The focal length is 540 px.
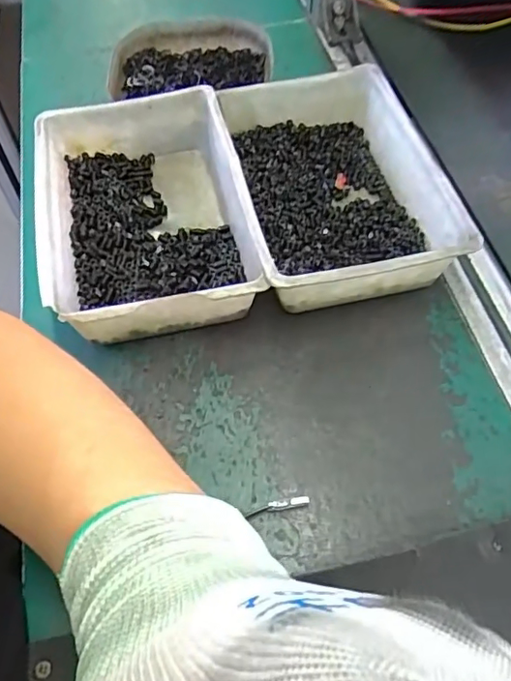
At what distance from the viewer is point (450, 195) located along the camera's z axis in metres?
0.365

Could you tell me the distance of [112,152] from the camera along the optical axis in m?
0.453

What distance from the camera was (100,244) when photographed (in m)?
0.392

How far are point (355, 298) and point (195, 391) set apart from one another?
5.01 inches

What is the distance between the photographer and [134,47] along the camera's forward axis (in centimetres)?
52.9

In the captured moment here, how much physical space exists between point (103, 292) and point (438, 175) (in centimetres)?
24.6

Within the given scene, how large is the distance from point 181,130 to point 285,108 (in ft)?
0.288

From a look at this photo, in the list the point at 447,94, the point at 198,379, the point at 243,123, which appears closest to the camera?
the point at 198,379

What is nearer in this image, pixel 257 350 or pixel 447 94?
pixel 257 350

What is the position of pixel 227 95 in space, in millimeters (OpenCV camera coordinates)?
(-22, -196, 434)

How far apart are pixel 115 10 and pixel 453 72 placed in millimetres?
380

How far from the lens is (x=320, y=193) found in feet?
1.381

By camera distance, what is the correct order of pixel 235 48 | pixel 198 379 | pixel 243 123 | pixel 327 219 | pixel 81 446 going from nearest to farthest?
pixel 81 446 → pixel 198 379 → pixel 327 219 → pixel 243 123 → pixel 235 48

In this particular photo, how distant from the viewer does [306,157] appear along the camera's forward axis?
0.443 m

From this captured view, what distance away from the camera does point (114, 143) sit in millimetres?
446

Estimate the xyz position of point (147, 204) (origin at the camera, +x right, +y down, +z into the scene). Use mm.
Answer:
(-85, -107, 428)

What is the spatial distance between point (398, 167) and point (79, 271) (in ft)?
0.840

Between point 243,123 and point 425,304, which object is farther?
point 243,123

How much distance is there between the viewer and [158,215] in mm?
429

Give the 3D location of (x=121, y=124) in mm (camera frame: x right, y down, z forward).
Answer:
(-107, -172, 432)

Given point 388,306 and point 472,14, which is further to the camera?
point 472,14

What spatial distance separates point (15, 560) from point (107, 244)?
8.44 inches

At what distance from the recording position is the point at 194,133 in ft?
1.488
